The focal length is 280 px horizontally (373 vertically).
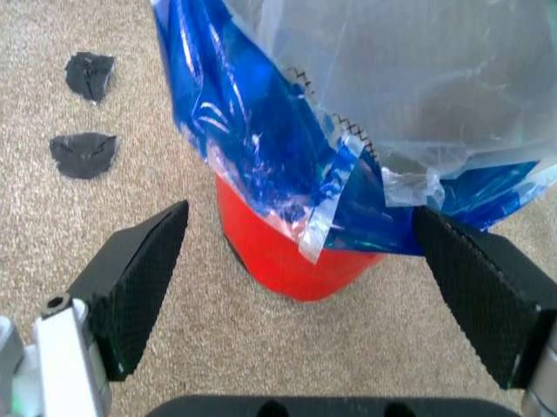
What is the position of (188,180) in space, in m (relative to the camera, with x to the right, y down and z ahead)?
(-0.099, -0.026, 0.317)

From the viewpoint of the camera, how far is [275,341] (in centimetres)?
27.0

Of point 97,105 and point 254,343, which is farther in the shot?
point 97,105

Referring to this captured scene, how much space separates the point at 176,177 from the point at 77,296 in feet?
0.824

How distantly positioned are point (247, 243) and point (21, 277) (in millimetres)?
196

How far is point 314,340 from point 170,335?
136 mm

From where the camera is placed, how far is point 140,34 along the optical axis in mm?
385

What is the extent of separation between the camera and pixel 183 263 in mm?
279

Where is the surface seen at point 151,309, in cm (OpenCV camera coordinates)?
(-4.2, 2.5, 9.6)

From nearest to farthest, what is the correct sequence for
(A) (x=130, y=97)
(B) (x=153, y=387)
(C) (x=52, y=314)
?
(C) (x=52, y=314), (B) (x=153, y=387), (A) (x=130, y=97)

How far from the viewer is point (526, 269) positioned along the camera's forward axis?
0.080 meters

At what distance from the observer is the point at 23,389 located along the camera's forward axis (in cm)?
6.6

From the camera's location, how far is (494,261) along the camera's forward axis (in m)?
0.084

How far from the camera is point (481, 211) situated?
118 millimetres

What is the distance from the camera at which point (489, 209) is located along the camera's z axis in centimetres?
11.8

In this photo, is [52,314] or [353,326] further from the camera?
[353,326]

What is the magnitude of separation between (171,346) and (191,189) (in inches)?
4.94

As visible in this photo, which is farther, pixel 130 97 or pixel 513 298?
pixel 130 97

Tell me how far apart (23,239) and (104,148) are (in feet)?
0.317

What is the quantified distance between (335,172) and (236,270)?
203 mm

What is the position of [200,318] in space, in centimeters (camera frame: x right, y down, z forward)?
(-7.1, 7.5, 26.3)

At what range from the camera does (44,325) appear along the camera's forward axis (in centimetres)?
6.6

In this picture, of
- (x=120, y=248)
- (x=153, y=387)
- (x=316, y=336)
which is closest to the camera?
(x=120, y=248)
